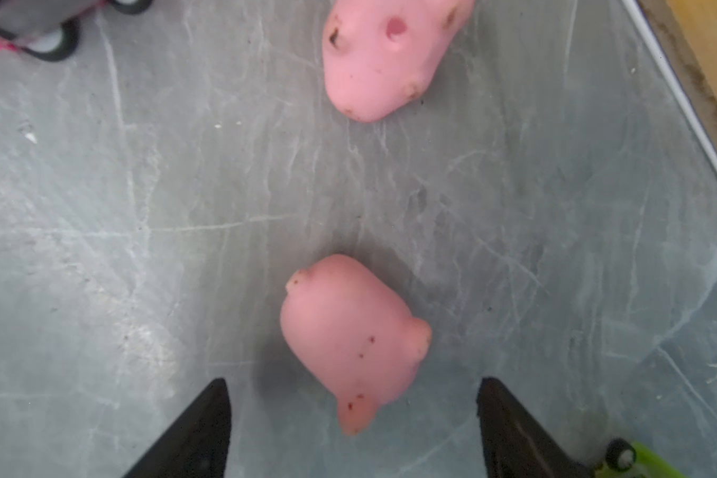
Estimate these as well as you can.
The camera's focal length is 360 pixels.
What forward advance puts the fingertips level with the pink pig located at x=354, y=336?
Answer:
around 0.5 centimeters
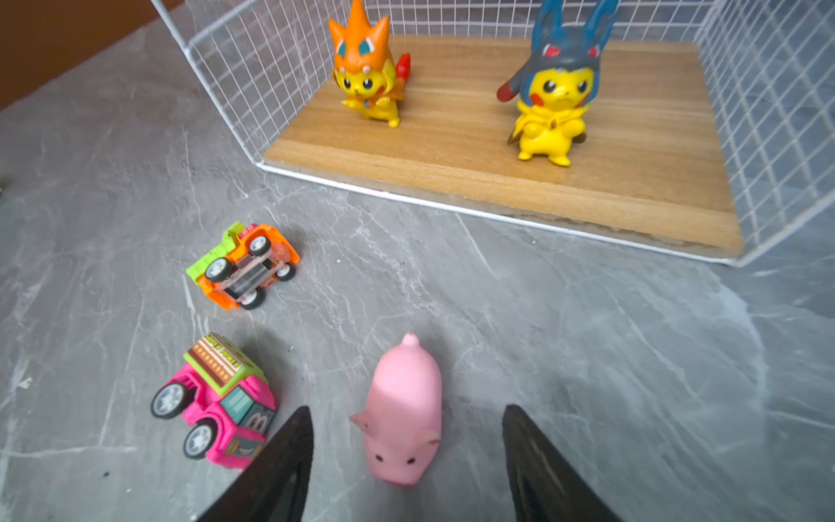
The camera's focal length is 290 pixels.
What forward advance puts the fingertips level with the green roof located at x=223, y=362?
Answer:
around 3.3 centimeters
